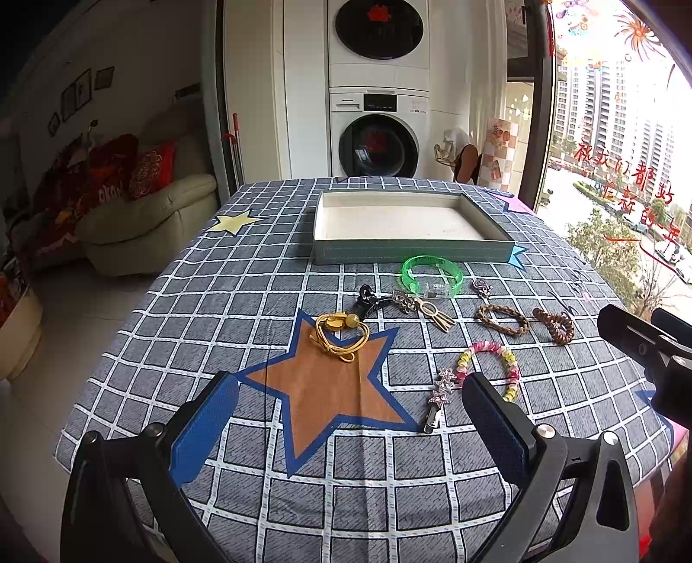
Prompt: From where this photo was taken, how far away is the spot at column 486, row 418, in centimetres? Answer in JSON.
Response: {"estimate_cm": 8.0}

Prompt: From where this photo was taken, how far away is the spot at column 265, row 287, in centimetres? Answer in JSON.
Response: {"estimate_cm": 31.1}

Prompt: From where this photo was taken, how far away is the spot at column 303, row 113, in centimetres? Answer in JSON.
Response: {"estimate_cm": 130.3}

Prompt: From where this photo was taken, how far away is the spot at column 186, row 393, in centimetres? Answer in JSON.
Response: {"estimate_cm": 19.6}

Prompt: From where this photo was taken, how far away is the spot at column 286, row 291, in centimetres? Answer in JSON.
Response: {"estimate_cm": 30.2}

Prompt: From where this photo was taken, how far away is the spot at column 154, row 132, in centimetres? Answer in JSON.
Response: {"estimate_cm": 126.4}

